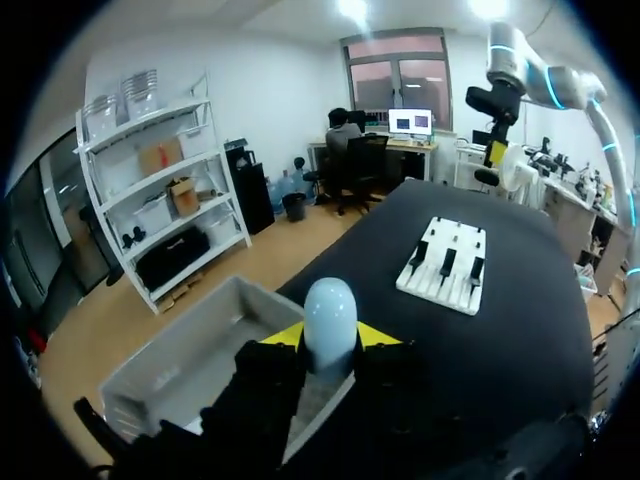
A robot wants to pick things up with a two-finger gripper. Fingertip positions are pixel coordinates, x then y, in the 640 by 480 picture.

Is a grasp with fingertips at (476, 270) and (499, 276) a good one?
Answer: No

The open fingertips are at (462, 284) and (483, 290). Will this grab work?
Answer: Yes

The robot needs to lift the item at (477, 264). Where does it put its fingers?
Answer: [[460, 267], [489, 272]]

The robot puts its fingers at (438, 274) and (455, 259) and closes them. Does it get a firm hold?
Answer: No

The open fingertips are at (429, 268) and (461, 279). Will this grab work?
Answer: Yes

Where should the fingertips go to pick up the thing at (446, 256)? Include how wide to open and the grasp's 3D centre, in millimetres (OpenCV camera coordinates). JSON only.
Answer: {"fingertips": [[436, 266], [456, 272]], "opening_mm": 41, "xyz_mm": [218, 47, 347]}

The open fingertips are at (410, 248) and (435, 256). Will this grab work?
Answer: Yes

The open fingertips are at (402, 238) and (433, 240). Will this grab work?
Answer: No

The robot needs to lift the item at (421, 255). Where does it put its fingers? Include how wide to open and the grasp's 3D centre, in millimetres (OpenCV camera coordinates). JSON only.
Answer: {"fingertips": [[408, 258], [428, 264]], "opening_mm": 41, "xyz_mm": [171, 32, 380]}

